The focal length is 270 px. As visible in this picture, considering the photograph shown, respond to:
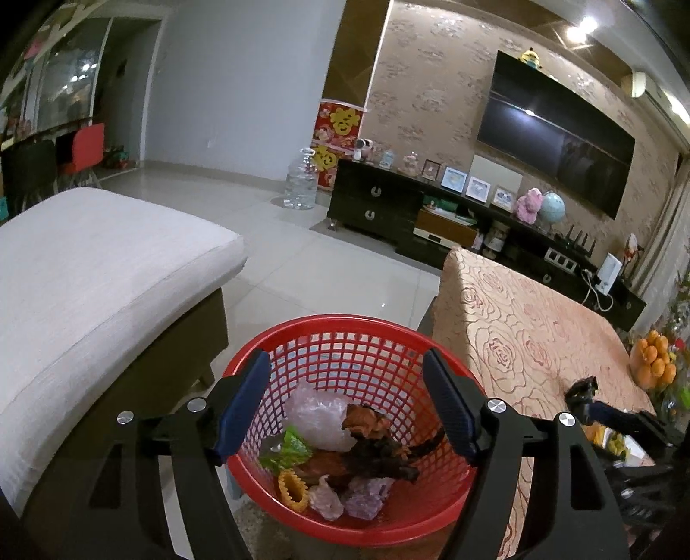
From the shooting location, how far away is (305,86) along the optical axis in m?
1.573

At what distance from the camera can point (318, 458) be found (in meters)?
0.226

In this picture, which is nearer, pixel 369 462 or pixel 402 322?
pixel 369 462

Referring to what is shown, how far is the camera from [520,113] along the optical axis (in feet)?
3.668

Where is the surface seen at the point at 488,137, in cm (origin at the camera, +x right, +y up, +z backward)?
(89.1, 92.5, -128.6)

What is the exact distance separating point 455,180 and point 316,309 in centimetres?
103.4

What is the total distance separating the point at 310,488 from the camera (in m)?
0.221

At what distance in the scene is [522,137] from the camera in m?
1.198

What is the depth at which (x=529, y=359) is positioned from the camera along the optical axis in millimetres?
353

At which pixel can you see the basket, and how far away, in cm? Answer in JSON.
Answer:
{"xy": [298, 331], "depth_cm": 24.4}

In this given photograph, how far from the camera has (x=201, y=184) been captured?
196.4cm

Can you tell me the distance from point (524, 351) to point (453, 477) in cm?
30.7

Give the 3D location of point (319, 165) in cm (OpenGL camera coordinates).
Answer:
(-18.8, 90.9, -184.5)

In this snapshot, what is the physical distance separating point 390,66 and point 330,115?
1.893 ft

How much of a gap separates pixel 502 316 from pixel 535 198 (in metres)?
1.151

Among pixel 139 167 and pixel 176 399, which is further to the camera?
pixel 139 167

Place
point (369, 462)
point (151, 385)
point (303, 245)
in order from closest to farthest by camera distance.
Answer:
point (369, 462) → point (151, 385) → point (303, 245)

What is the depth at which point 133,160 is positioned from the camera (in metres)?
2.363
